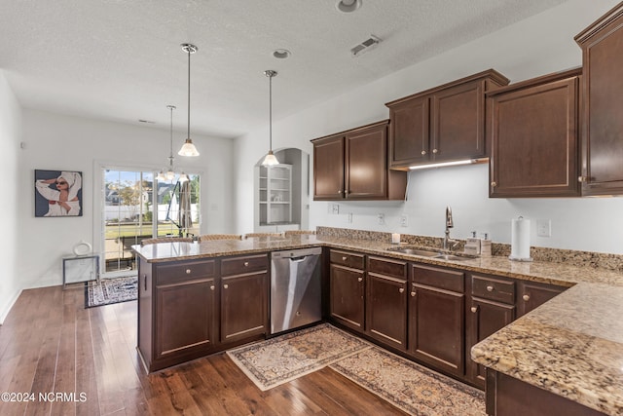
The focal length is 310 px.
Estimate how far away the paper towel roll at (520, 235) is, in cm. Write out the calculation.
Endpoints: (520, 216), (520, 260)
Actual size ~ 34.2 cm
Size in pixels = 260 - 216 = 44 px
Distance from the camera = focal length * actual size / size in pixels = 310 * 34.2 / 44 = 241.0 cm
